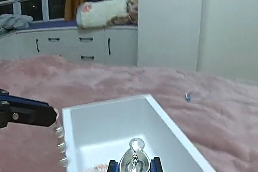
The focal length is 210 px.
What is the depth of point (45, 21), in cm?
234.7
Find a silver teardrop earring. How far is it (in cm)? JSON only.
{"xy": [134, 166], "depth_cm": 11.6}
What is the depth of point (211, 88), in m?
0.65
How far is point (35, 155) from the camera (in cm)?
40.0
